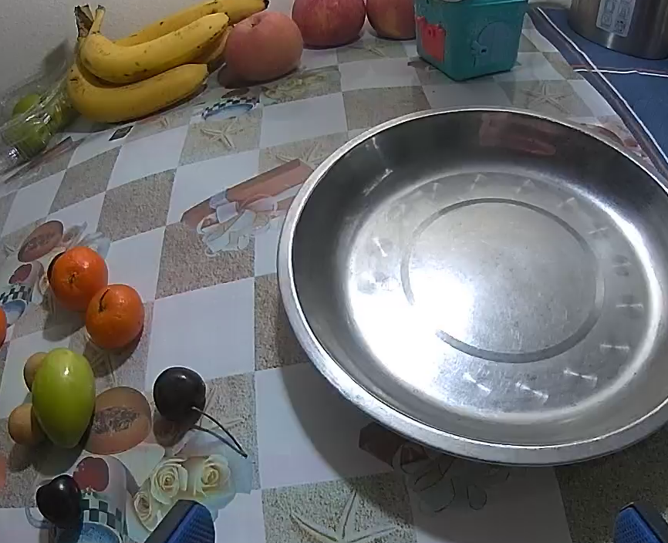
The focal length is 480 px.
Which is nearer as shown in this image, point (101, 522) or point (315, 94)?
point (101, 522)

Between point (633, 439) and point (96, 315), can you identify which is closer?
point (633, 439)

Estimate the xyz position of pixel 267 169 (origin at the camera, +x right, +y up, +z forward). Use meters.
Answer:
(-0.049, 0.074, 0.335)

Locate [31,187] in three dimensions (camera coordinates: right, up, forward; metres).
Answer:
(-0.307, 0.100, 0.405)

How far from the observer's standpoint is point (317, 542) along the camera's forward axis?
0.179 meters

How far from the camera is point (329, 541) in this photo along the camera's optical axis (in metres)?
0.178

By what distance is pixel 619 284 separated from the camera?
23.1 centimetres

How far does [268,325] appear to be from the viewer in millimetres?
253

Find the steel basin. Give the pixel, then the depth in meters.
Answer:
(501, 293), 0.242 meters

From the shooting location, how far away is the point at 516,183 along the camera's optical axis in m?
0.287

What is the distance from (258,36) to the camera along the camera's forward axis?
387 millimetres

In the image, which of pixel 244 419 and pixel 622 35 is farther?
pixel 622 35

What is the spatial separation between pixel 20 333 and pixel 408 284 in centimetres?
27.7

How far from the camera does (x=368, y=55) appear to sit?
0.431m

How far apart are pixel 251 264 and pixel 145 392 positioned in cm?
9.6

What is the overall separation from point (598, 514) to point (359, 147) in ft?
0.787

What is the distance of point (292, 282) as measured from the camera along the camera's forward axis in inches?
8.95

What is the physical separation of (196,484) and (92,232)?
0.225 m
